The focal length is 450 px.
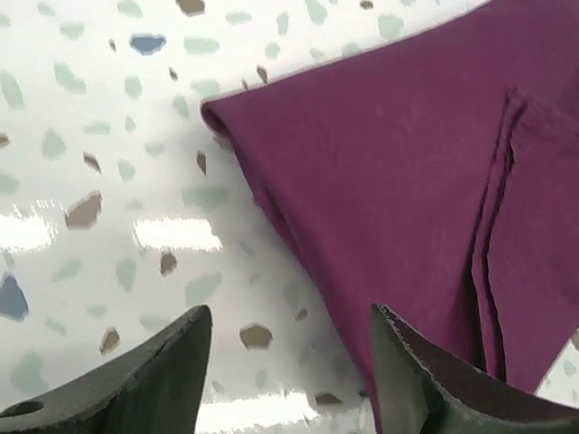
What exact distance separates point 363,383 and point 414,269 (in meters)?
0.094

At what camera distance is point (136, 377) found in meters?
0.088

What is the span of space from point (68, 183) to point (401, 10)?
0.843ft

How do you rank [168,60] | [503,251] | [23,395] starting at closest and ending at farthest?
1. [23,395]
2. [503,251]
3. [168,60]

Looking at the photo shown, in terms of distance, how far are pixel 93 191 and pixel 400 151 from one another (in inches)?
6.33

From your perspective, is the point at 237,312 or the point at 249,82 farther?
the point at 249,82

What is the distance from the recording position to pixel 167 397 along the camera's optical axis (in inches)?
3.90

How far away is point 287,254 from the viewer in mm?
270

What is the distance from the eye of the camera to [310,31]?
0.302m

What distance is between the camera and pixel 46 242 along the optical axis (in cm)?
22.8

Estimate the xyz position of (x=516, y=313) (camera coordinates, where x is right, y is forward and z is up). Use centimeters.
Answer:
(12.5, 23.7, -5.3)

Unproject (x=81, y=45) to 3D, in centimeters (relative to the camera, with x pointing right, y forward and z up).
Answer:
(-11.2, 25.1, 9.2)

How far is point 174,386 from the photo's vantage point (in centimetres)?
10.5

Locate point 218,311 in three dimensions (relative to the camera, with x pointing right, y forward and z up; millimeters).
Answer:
(-39, 250, -53)

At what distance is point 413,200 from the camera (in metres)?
0.229

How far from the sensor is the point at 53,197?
23.3cm

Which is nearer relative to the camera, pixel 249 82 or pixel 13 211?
pixel 13 211

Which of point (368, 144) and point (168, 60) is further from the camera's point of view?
point (168, 60)

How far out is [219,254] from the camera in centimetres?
25.6

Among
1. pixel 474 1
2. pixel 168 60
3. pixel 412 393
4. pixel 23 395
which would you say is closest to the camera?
pixel 412 393

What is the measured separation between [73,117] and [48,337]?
0.113 meters

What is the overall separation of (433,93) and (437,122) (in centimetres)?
1.7

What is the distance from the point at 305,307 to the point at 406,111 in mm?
127
